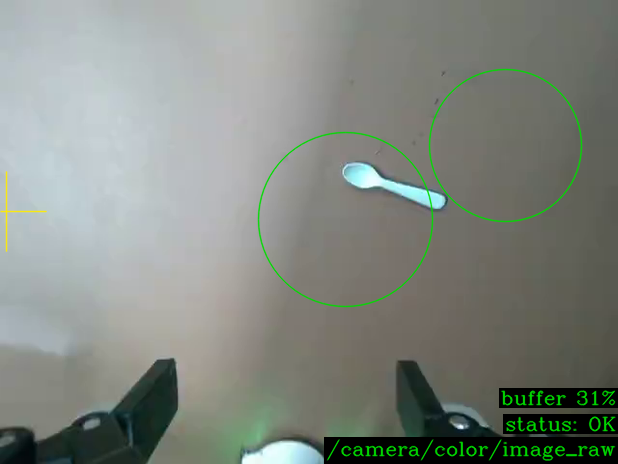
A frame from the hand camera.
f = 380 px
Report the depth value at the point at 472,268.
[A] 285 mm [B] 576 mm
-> B
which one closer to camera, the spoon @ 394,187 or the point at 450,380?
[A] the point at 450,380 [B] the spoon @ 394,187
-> B
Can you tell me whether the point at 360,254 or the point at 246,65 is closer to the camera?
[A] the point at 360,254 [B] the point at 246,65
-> B
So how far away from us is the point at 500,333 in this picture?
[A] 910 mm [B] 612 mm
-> B
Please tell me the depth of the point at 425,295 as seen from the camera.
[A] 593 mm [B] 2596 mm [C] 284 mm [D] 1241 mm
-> A
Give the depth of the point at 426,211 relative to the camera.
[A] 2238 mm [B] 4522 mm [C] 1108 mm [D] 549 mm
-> D
